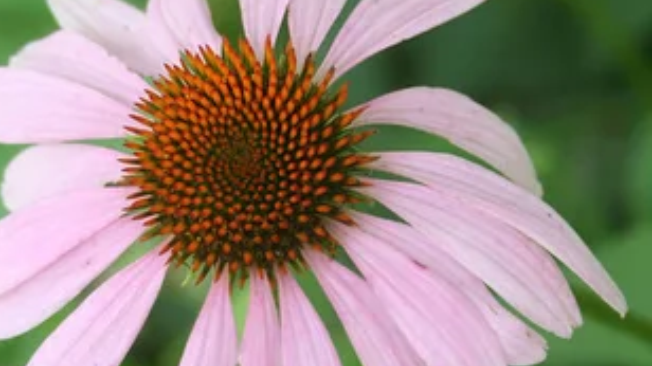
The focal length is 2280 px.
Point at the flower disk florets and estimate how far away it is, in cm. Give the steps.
Location: (244, 159)
Edges: (125, 159), (367, 161)
Span in pixels = √((367 - 125)² + (161 - 159)²) = 242 px
True span ≈ 3.2 cm
Depth = focal length · true span / span in pixels = 2280 · 3.2 / 242 = 30.1 cm
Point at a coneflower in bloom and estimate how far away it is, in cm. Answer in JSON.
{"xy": [265, 216], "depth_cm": 30.2}
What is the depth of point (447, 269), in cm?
28.2
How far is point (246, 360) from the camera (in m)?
0.287
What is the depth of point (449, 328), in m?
0.276
